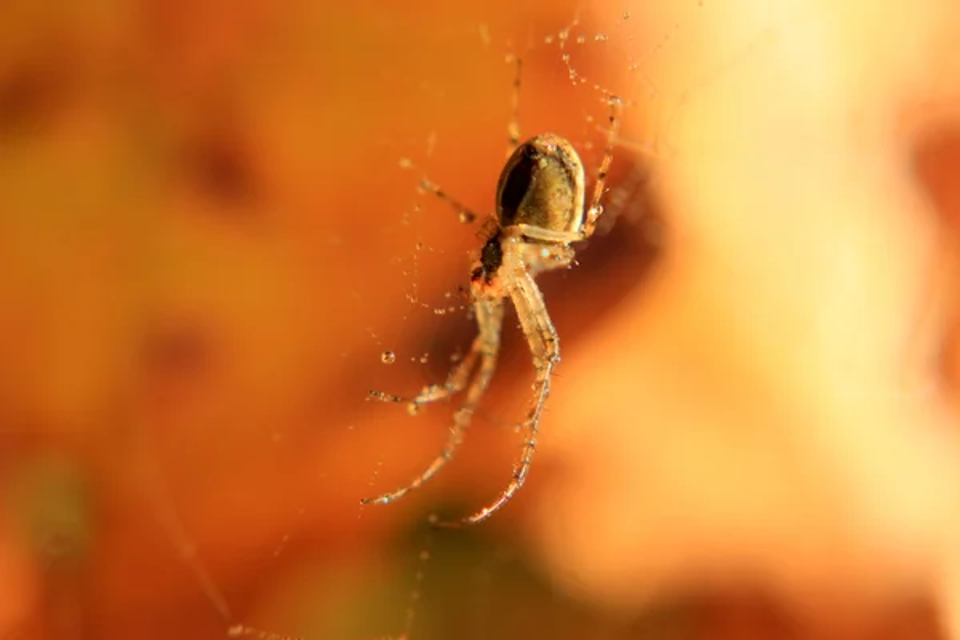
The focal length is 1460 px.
Roughly how long would you say the spider is? -> Estimated 0.7 inches.
